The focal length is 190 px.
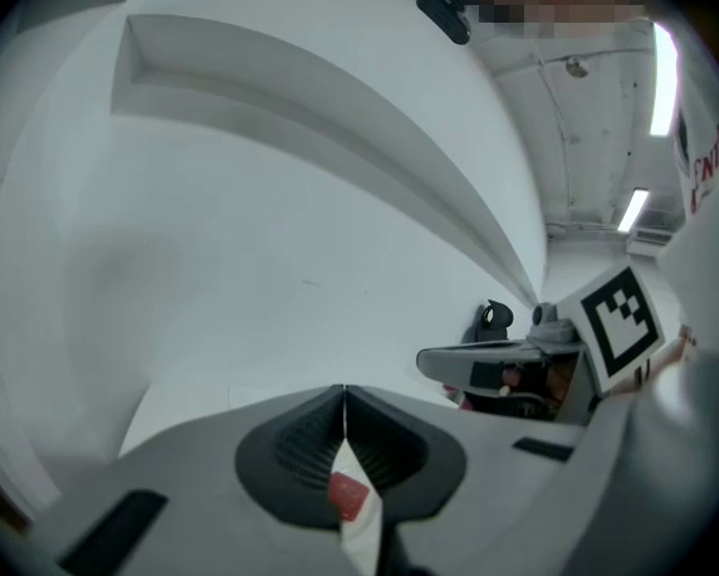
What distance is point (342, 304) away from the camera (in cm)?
50.5

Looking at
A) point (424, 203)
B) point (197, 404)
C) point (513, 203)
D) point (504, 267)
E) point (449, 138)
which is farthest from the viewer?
point (504, 267)

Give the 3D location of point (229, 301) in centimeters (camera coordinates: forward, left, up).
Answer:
(34.0, 26.6, -2.6)

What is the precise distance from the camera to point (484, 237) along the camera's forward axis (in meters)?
0.989

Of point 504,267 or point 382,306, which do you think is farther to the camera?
point 504,267

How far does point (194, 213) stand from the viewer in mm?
279

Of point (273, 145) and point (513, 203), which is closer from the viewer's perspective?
point (273, 145)

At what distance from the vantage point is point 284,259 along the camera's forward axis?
402 mm

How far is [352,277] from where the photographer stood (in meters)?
0.516

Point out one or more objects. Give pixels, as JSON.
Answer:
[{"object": "meat", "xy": [348, 493]}]

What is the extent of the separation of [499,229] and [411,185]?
0.566 meters

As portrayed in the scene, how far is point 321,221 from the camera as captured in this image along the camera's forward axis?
17.45 inches

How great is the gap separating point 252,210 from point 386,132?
0.408 meters

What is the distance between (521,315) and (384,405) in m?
3.176

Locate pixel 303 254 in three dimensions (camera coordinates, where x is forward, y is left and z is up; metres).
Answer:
(0.427, 0.130, 0.078)

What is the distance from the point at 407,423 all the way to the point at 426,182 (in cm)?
76.5

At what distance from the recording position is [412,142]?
0.453m

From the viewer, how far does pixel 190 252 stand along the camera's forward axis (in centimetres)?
28.5
